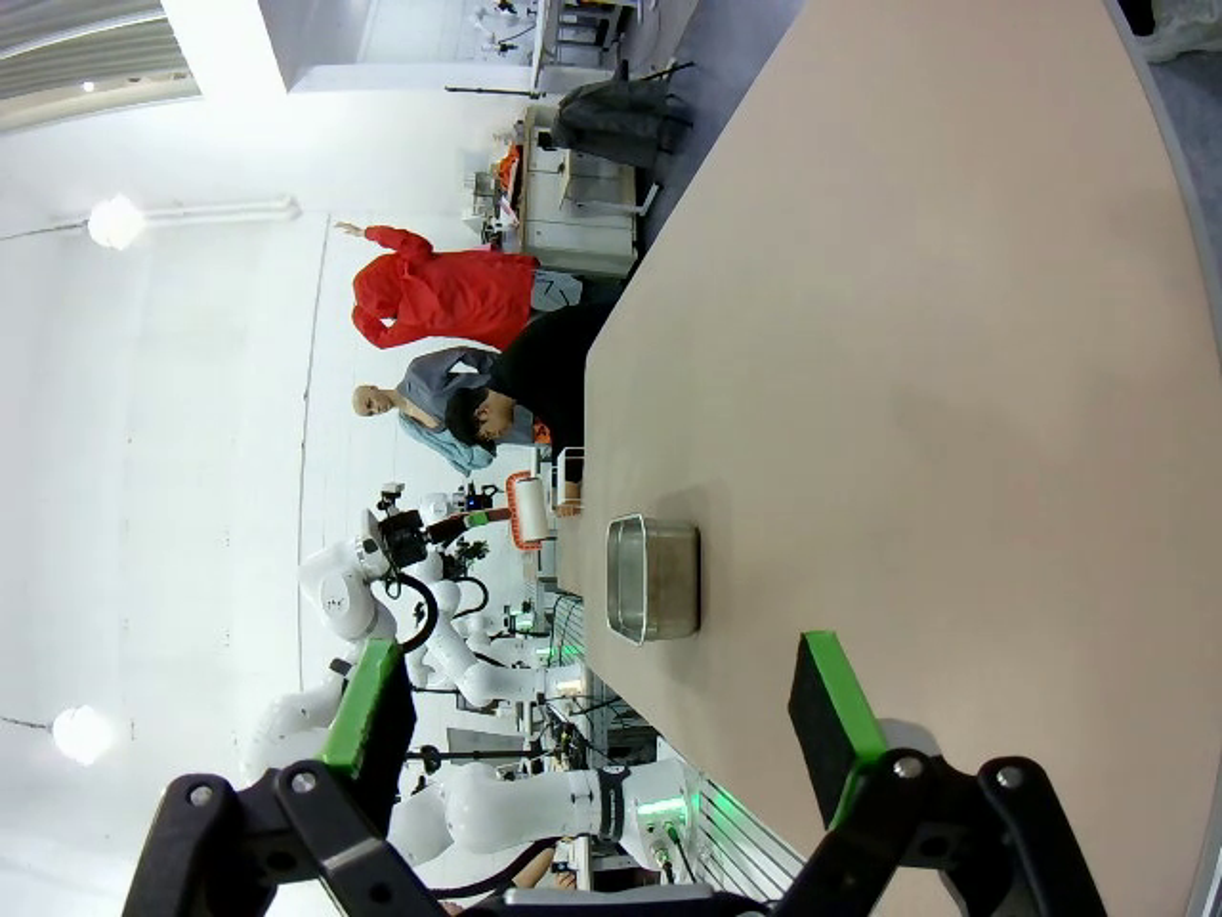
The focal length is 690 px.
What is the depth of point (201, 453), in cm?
425.9
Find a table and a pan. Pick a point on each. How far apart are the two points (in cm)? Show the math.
Table: at (915, 342), depth ~ 33.0 cm
Pan: at (655, 577), depth ~ 61.5 cm
Gap in the image plane ~ 20.0 cm
Depth gap = 61.5 - 33.0 = 28.5 cm
Straight-line distance = sqrt(gap in the image plane**2 + depth gap**2) = sqrt(20.0**2 + 28.5**2) = 34.8 cm
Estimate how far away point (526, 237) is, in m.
4.04
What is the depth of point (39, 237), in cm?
383.9
